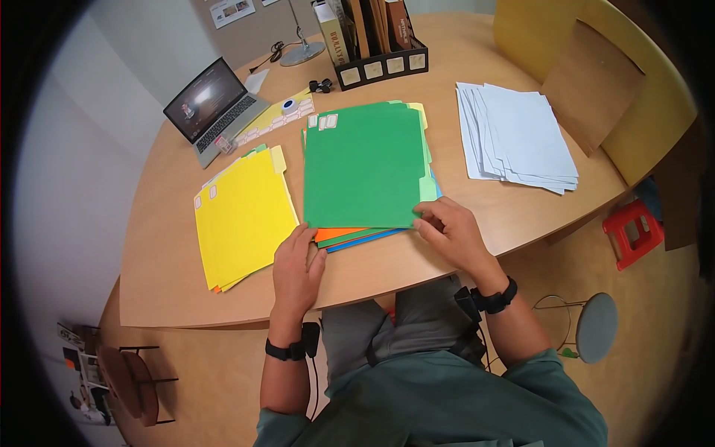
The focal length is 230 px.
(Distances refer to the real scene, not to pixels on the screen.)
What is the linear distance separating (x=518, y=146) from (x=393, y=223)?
34.5 centimetres

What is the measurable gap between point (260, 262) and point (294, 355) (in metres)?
0.192

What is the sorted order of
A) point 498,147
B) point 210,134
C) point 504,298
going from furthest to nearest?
1. point 210,134
2. point 498,147
3. point 504,298

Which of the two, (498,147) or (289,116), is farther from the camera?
(289,116)

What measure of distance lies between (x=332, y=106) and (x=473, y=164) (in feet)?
1.300

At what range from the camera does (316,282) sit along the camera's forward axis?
0.377 metres

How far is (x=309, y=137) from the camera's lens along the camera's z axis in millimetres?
501

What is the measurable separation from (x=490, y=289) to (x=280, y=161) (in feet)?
1.686

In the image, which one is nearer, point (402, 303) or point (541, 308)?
point (402, 303)

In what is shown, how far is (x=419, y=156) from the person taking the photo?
0.430 meters

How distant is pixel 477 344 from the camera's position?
1.424ft

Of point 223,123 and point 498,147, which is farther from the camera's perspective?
point 223,123

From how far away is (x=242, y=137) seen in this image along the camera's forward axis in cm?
60.4

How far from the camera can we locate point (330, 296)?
389 mm

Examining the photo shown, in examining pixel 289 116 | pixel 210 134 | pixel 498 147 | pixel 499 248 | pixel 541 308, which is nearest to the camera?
pixel 499 248

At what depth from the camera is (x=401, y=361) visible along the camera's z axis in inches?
15.40

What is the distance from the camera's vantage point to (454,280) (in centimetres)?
56.3

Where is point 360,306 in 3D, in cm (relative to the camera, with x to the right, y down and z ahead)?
(-1.0, 24.0, 65.7)

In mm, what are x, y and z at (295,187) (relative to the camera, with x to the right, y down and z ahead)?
(-150, -85, 486)

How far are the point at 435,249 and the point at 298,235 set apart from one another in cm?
23.2

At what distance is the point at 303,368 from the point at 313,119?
56.2 cm

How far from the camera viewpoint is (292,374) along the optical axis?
32.5 cm

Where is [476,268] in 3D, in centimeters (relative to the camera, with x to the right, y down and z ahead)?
(17.0, 6.4, 31.3)
